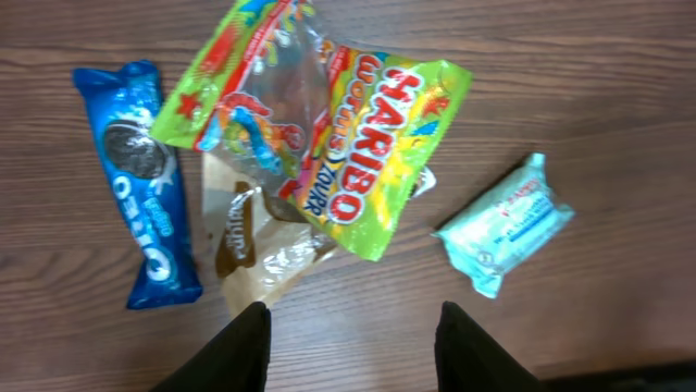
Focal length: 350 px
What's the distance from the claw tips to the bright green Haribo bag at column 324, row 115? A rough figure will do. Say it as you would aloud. Seven inches.
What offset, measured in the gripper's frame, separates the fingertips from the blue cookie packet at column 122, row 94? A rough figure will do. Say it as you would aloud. Six inches left, then one inch up, then seven inches forward.
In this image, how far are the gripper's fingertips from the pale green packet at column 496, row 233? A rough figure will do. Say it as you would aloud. Ten inches.
